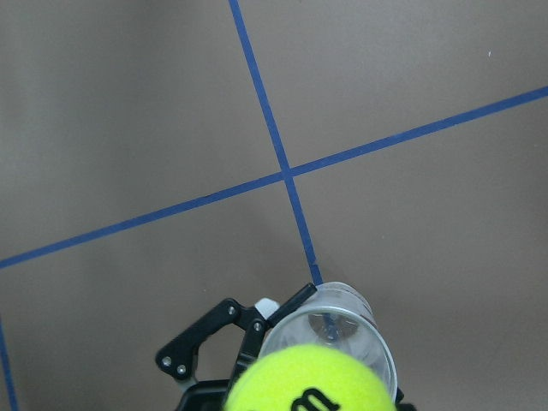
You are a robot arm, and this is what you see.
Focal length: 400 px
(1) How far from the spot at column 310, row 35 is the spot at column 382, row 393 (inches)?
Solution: about 15.5 inches
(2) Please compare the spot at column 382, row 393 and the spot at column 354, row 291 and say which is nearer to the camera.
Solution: the spot at column 382, row 393
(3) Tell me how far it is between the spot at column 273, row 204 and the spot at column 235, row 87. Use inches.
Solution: about 5.6 inches
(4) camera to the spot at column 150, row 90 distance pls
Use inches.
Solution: about 18.6 inches
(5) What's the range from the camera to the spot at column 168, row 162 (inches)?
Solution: about 18.3 inches
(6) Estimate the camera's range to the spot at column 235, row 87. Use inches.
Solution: about 17.9 inches
